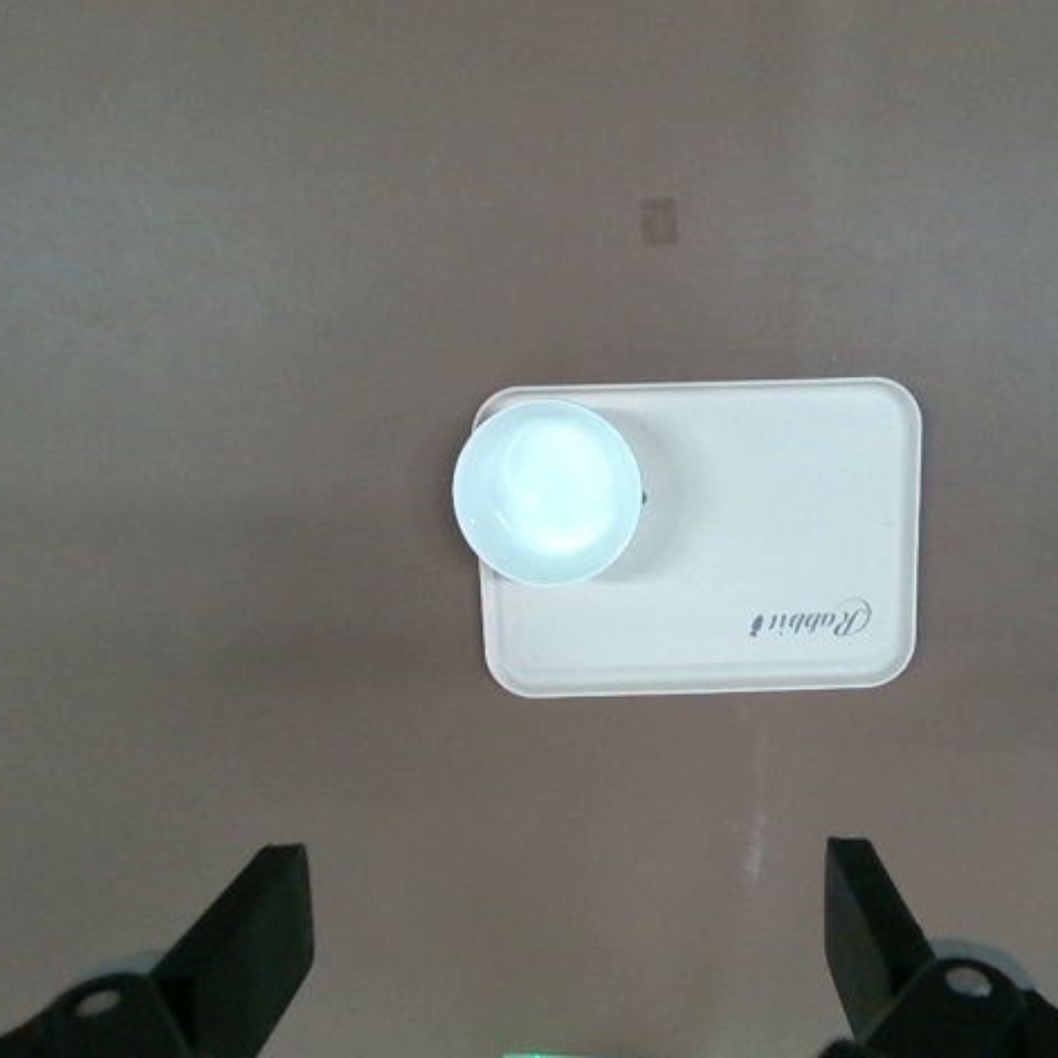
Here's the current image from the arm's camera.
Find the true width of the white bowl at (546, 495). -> 11.9 centimetres
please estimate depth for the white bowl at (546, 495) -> 58.8 centimetres
